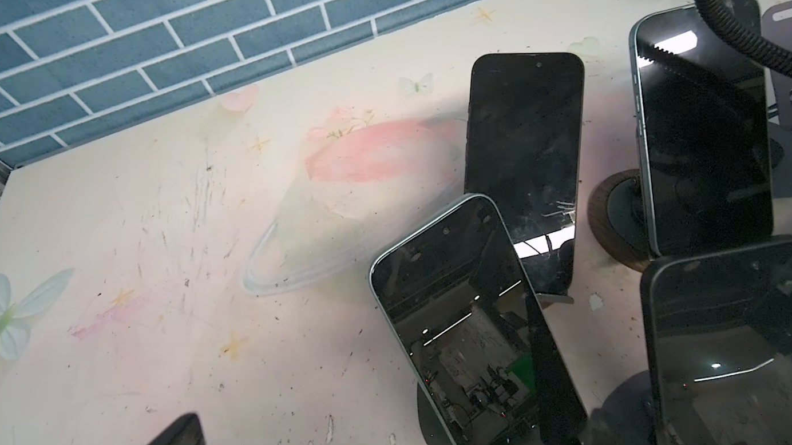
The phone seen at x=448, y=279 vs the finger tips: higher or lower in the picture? Higher.
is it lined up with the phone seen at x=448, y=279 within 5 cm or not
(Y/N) Y.
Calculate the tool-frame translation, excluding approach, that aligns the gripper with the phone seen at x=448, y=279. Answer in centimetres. right 3.0 / down 2.4
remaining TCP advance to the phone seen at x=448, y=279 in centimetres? 8.7
